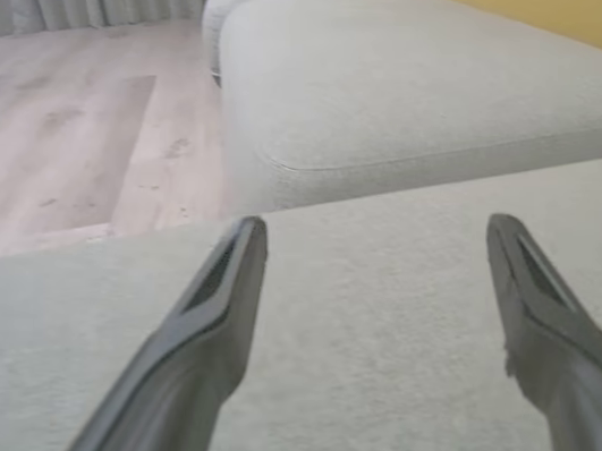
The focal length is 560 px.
The z-distance from the camera to the spot at pixel [551, 172] is 14.3 inches.
The spot at pixel [137, 164] sits 56.6 inches from the camera.
The scene depth at the spot at pixel [273, 442] is 7.7 inches.
Seen from the camera, the spot at pixel [446, 24] lies at a depth of 35.0 inches.
